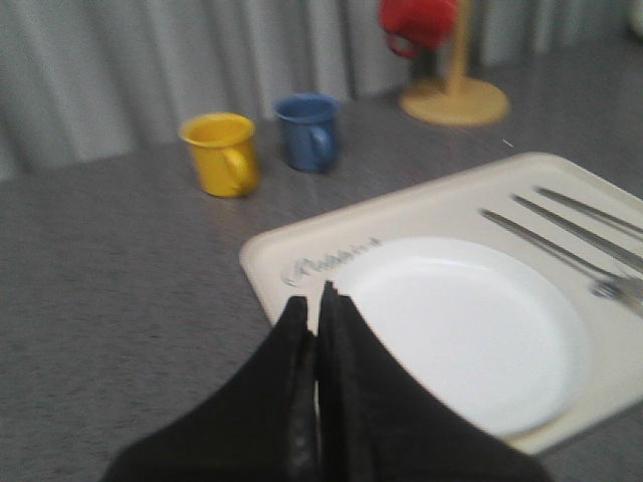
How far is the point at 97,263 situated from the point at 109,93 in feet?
0.809

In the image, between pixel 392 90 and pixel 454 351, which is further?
pixel 392 90

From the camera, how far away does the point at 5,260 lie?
18.95 inches

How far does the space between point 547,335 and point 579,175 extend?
24.8 centimetres

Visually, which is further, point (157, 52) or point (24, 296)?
point (157, 52)

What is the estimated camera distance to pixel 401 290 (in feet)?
1.338

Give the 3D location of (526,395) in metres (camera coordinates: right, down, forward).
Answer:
(0.133, 0.114, 0.322)

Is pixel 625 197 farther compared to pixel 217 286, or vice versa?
pixel 625 197

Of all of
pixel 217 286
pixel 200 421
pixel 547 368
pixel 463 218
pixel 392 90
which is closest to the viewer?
pixel 200 421

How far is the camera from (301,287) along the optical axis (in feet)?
1.380

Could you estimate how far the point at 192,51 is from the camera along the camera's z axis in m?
0.620

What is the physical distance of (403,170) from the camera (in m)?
0.579

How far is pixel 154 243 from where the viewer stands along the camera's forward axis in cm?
49.0

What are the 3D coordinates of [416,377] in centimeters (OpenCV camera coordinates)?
(6.4, 10.8, 33.8)

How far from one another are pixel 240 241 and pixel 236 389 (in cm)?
41.3

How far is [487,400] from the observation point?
32.0 centimetres

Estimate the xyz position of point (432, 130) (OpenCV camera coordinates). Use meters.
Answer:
(0.147, -0.119, 0.659)

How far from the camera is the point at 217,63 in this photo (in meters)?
0.641

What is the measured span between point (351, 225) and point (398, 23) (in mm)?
289

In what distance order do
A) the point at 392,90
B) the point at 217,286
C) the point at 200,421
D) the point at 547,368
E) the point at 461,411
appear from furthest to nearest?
the point at 392,90, the point at 217,286, the point at 547,368, the point at 461,411, the point at 200,421

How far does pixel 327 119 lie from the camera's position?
1.806 ft

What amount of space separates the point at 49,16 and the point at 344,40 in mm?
359

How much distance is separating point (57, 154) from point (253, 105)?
0.260m
